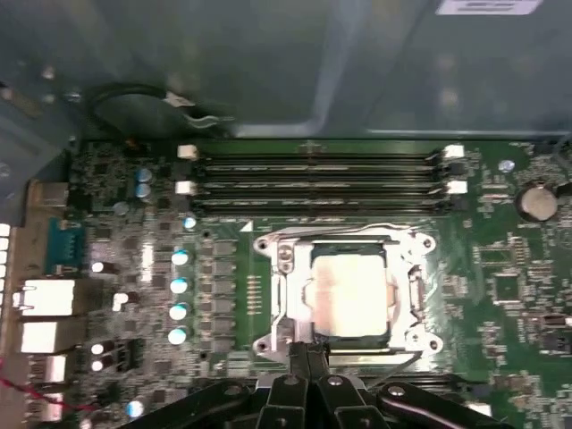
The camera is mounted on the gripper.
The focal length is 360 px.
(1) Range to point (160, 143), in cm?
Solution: Close to 21.2 cm.
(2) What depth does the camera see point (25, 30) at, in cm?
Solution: I'd say 12.1 cm.
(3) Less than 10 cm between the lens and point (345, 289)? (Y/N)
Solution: N
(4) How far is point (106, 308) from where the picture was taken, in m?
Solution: 0.195 m.
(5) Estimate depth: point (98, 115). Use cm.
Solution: Somewhere near 17.0 cm.
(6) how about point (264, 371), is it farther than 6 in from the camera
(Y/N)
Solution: Y
